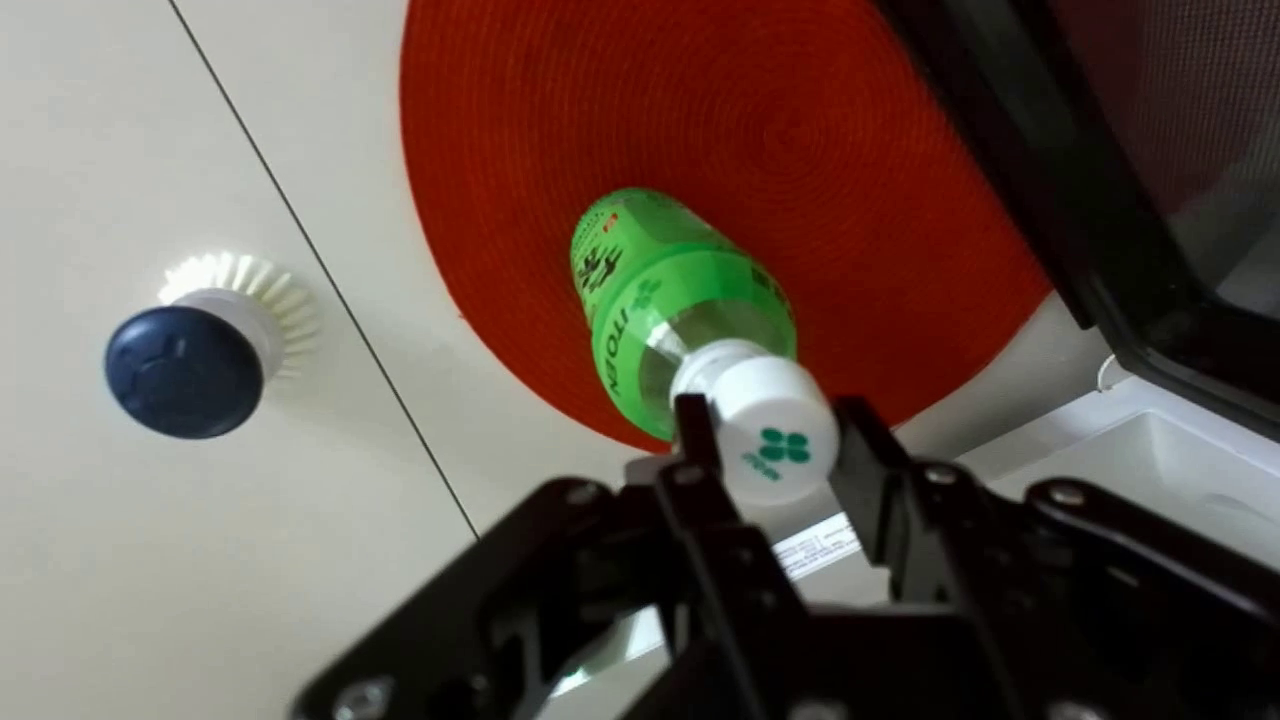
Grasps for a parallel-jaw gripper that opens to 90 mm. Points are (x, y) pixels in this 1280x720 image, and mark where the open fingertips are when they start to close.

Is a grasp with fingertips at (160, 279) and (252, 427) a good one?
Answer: Yes

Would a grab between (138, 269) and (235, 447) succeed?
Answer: Yes

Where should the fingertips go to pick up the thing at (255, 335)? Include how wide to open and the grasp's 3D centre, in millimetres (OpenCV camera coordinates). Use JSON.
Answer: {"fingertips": [[128, 285], [280, 417]], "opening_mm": 80, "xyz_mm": [-188, -3, 317]}

